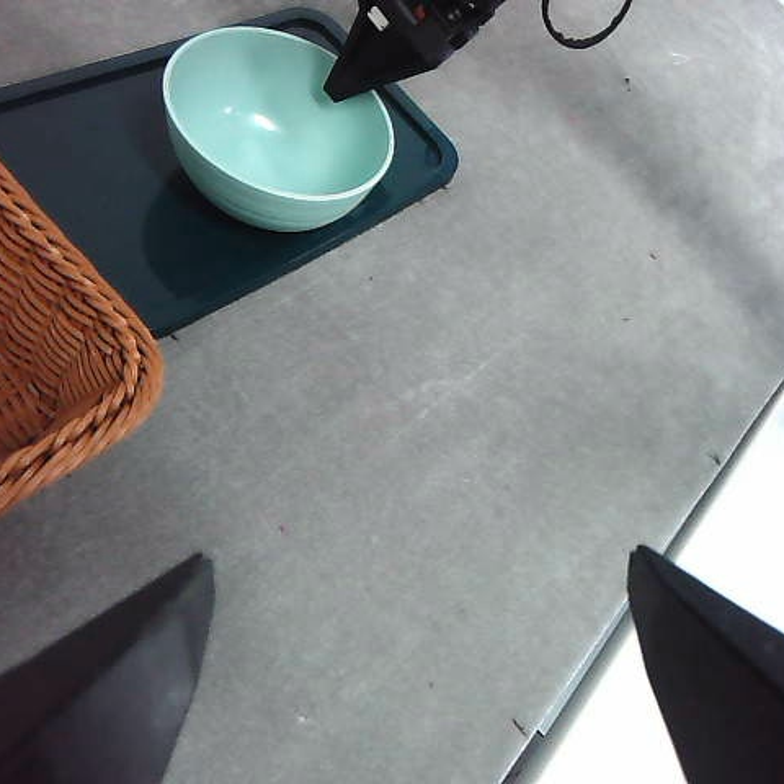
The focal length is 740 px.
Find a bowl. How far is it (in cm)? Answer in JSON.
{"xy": [286, 159], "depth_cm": 44.5}
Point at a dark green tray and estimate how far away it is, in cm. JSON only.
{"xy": [79, 134], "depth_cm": 40.2}
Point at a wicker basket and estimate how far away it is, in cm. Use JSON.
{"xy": [25, 368], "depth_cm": 32.2}
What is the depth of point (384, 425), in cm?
39.0
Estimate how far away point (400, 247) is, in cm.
45.6
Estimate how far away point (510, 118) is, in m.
0.56
